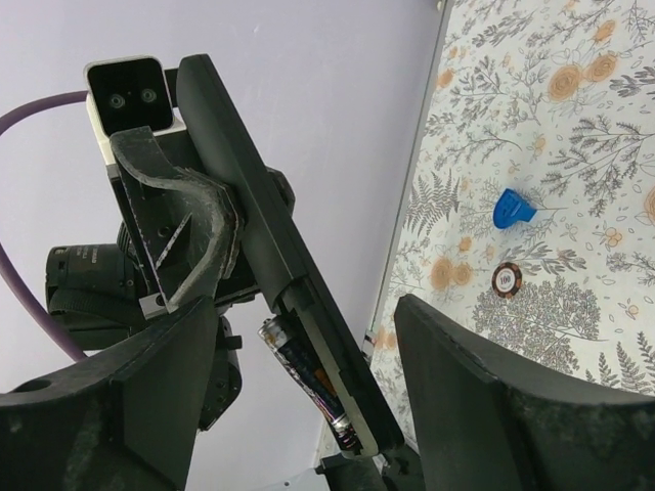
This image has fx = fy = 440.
The distance from the camera to point column 233, row 20 exceeds that to point column 205, row 285 by 48.4 cm.
Point column 205, row 285 and point column 165, row 428 are 9.1 cm apart.
Along the camera's viewing axis, point column 165, row 428 is 9.7 cm out.
In this image, the depth of point column 609, row 267 is roughly 40.2 cm.
The distance between the lens and point column 567, row 350 is 42.2 cm.
The 3D distance between point column 567, row 350 and point column 233, row 20 comes to 62.3 cm.
The camera sees point column 549, row 388 at a depth of 7.3 cm.
